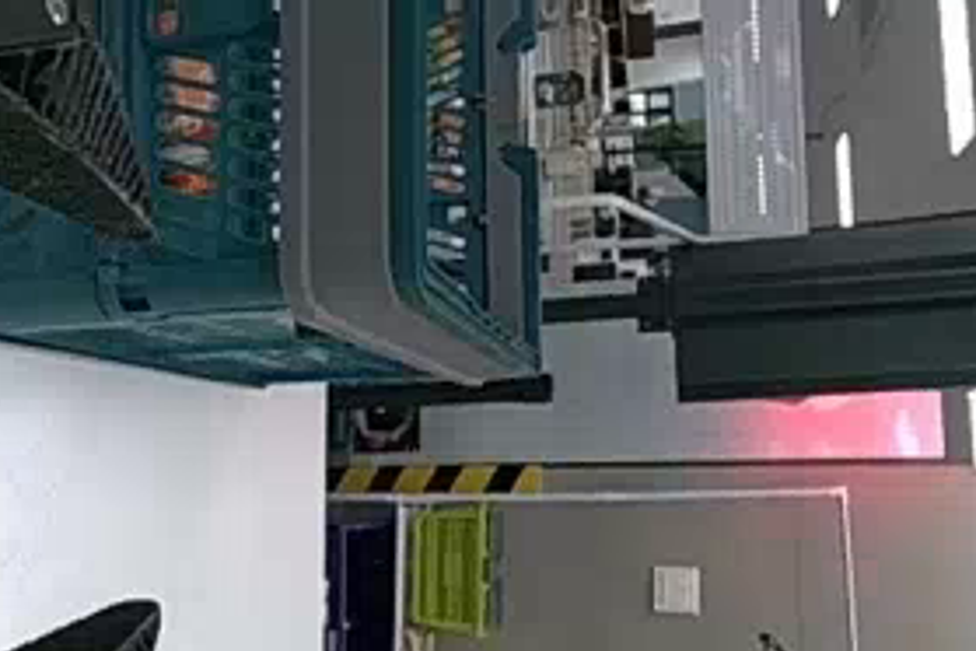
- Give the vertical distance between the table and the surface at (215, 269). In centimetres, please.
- 14.8 cm.
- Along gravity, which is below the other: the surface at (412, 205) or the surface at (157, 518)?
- The surface at (157, 518).
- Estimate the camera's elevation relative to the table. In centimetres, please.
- 32.5 cm.
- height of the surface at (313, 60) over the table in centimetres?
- 19.6 cm.
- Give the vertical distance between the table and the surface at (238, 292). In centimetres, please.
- 15.9 cm.
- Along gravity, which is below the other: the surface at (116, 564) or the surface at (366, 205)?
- The surface at (116, 564).
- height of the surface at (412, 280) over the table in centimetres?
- 23.4 cm.
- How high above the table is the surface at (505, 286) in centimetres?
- 21.4 cm.
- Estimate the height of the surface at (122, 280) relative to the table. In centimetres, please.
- 10.3 cm.
